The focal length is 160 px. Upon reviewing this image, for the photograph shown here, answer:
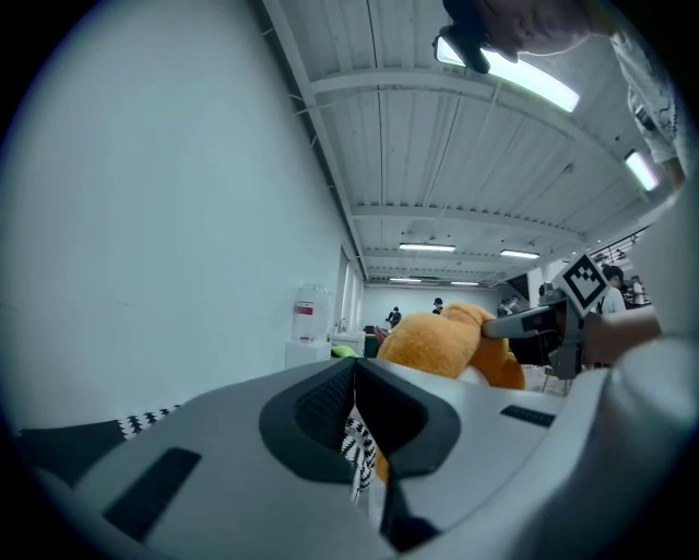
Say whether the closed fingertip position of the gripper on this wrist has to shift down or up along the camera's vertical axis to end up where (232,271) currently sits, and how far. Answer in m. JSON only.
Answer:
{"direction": "up", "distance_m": 0.082}

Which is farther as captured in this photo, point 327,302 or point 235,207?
point 327,302

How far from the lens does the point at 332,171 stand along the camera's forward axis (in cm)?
173.2

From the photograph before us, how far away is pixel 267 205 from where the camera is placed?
0.94 meters

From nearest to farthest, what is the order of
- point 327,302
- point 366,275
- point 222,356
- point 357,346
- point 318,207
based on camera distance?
point 222,356
point 327,302
point 318,207
point 357,346
point 366,275

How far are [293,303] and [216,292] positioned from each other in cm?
73.0

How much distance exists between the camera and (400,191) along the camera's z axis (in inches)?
88.23

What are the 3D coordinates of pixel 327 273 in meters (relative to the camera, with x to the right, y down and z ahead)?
(-0.345, -0.049, 2.205)

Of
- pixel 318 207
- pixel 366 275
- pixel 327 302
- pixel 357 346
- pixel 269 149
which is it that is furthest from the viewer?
pixel 366 275

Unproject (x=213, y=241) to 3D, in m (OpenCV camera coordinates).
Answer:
(-0.618, -0.162, 0.597)

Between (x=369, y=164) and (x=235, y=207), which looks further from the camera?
(x=369, y=164)

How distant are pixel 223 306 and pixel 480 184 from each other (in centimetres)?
299.6

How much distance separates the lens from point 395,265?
5.05 meters

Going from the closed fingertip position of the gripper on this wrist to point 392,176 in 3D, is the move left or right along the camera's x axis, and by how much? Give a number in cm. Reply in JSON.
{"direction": "right", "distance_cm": 52.5}

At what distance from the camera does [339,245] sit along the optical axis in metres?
2.77

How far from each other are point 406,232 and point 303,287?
2764 mm

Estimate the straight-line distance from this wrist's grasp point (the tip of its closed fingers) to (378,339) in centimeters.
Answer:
404.0

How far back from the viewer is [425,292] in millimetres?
4929

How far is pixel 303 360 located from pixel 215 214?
1.09 meters

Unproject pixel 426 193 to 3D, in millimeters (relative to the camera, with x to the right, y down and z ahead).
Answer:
(1096, -1258, 2180)

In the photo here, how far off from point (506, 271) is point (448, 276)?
205.7 centimetres

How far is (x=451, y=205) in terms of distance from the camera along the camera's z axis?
91.48 inches

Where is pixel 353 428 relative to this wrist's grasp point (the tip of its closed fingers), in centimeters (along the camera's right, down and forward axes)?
(-0.5, 72.1, 56.4)

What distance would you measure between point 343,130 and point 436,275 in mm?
4587

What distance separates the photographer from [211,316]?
0.59m

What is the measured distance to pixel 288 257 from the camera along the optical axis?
1.25m

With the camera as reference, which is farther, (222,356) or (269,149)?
(269,149)
